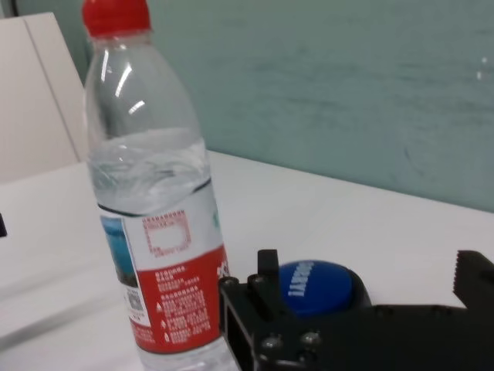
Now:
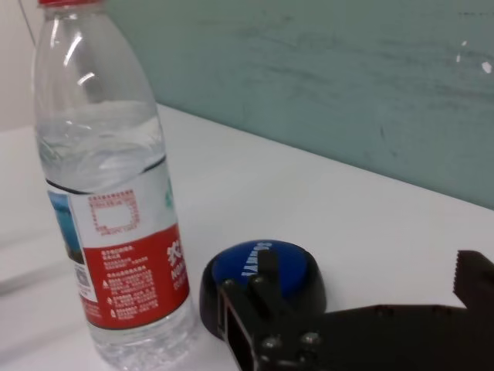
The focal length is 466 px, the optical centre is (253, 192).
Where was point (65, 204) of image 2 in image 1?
[119, 227]
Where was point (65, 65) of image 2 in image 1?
[118, 94]
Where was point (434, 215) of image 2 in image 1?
[469, 229]
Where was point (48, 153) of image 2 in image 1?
[102, 178]
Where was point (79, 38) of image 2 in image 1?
[129, 68]
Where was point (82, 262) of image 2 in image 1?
[136, 285]
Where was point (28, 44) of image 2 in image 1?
[47, 96]
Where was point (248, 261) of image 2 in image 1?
[292, 281]
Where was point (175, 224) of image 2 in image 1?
[222, 245]
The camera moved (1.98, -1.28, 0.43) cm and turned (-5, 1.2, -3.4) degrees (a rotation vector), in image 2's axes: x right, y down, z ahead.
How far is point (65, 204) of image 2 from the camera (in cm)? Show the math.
Match in image 1: (119, 227)
Lens distortion: small
Corrected for the turn = (119, 227) rotated by (5, -1.2, 3.4) degrees = (108, 178)
Parallax in x = 108 - 65 = 43 px
Pixels from centre = 108 - 253 = -145 px
Depth = (focal length * move right - pixels from centre * move ahead) / parallax = (466 * 1.98 - (-145) * 0.43) / 43 = (922.68 - (-62.35)) / 43 = 985.03 / 43 = 22.9 cm
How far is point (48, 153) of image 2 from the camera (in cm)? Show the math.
Match in image 1: (102, 178)
Lens distortion: small
Corrected for the turn = (102, 178) rotated by (5, -1.2, 3.4) degrees = (92, 127)
Parallax in x = 92 - 48 = 44 px
Pixels from centre = 92 - 253 = -161 px
Depth = (focal length * move right - pixels from centre * move ahead) / parallax = (466 * 1.98 - (-161) * 0.43) / 44 = (922.68 - (-69.23)) / 44 = 991.91 / 44 = 22.5 cm
